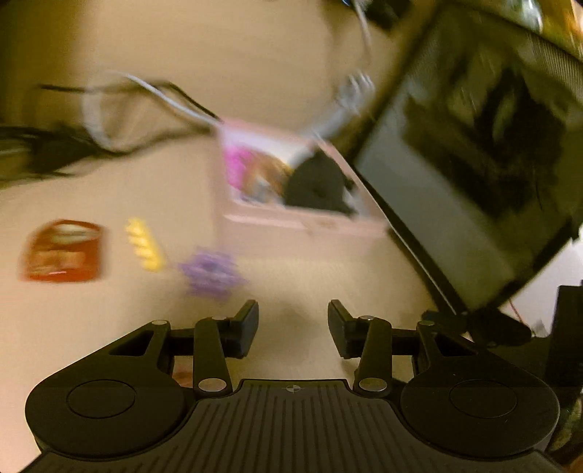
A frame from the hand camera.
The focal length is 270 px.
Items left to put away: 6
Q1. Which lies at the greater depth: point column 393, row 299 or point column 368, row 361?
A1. point column 393, row 299

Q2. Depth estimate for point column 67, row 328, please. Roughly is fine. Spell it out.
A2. one hundred fifty-four millimetres

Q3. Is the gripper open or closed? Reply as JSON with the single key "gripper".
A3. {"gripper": "open"}

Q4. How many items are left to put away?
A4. 6 items

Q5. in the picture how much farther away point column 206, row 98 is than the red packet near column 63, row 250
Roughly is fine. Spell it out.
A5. one hundred eighty-seven millimetres

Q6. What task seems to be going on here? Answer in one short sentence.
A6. The gripper seems to be picking up small items from the table and putting them in a box.

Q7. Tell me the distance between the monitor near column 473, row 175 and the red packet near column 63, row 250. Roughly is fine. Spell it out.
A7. four hundred ninety-five millimetres

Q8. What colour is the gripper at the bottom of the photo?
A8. Black

